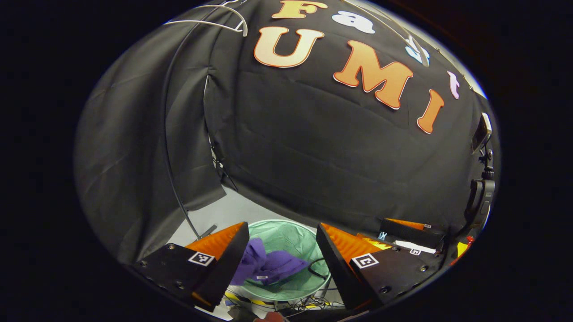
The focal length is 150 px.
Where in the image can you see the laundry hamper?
(309, 286)

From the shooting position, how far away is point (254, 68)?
1.786ft

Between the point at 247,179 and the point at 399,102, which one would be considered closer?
the point at 399,102

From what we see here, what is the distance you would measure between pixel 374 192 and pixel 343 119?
501 mm

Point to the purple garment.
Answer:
[267, 266]

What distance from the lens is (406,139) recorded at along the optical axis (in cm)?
51.6

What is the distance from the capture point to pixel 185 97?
0.54m

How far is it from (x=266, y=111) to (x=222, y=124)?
0.956 ft

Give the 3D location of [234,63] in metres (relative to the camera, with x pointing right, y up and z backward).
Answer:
(-0.270, 0.596, -0.545)

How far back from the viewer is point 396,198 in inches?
24.23

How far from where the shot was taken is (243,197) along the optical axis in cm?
105.6

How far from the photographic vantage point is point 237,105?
66.6 cm

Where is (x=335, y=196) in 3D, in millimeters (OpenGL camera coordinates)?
(292, -221, -785)

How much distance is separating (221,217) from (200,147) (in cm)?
58.8

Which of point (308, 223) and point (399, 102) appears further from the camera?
point (308, 223)

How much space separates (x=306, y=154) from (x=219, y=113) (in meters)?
0.56

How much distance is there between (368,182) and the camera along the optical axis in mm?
685

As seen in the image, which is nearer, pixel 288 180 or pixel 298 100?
pixel 298 100

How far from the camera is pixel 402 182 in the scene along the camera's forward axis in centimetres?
58.8
